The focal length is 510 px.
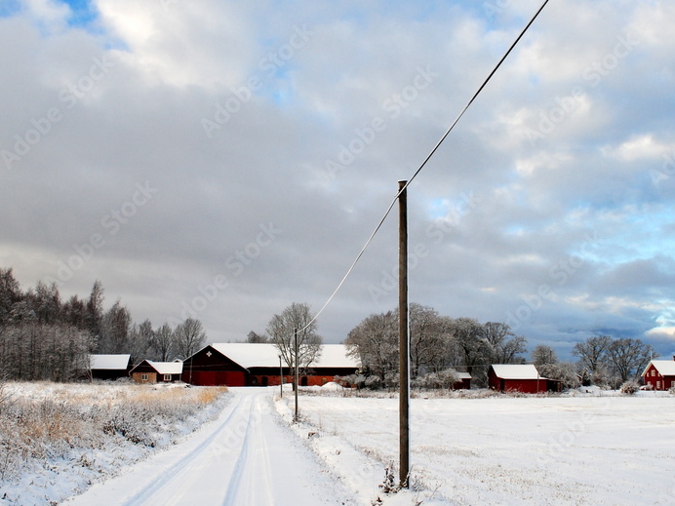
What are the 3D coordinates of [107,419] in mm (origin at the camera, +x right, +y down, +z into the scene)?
(-7695, 5596, 16479)

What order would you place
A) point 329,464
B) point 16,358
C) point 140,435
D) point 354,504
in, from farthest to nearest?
point 16,358 > point 140,435 > point 329,464 > point 354,504

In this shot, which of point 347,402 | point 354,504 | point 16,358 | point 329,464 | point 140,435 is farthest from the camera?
point 16,358

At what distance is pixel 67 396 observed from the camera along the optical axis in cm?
2964

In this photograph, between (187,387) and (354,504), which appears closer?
(354,504)

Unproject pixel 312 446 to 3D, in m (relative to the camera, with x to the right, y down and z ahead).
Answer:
(-0.88, 6.77, 17.51)

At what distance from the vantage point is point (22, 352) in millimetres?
65825

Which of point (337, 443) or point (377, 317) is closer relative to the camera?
point (337, 443)

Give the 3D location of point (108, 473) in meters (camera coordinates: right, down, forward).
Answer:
(-5.22, 5.03, 11.17)

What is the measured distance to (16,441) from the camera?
1065cm

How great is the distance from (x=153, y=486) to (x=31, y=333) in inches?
2732

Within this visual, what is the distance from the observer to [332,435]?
68.1 feet

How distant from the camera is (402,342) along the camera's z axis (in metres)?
11.3

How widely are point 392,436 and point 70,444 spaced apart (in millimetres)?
15146

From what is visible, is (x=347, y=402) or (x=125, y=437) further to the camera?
(x=347, y=402)

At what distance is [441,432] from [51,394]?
948 inches

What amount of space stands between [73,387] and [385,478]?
154ft

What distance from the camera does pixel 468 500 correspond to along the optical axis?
10847 mm

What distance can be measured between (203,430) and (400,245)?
1503cm

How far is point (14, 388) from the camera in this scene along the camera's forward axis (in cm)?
3657

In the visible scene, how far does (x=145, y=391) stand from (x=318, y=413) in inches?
641

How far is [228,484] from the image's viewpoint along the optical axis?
34.5 feet

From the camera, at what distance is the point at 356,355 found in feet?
253
